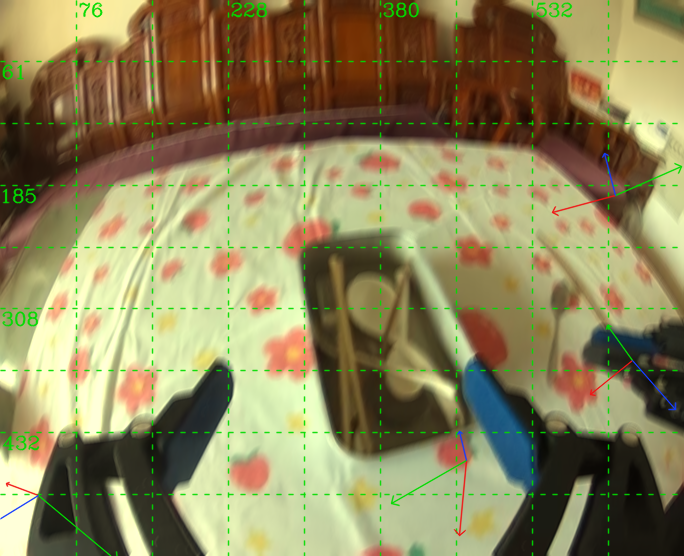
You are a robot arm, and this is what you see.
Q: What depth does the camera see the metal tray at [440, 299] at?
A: 25.8 cm.
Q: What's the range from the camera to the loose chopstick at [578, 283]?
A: 33.1 cm.
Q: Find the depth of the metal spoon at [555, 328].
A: 28.6 cm.
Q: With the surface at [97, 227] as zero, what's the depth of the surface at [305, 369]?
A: -16.1 cm.
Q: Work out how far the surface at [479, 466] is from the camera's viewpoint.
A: 19.8 cm.
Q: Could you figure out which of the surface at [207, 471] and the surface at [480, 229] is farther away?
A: The surface at [480, 229].
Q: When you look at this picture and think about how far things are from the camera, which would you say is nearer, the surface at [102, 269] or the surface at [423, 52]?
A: The surface at [102, 269].
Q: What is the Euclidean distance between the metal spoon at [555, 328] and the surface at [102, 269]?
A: 62.6 cm.
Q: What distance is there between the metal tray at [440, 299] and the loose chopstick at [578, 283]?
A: 25.9 cm.
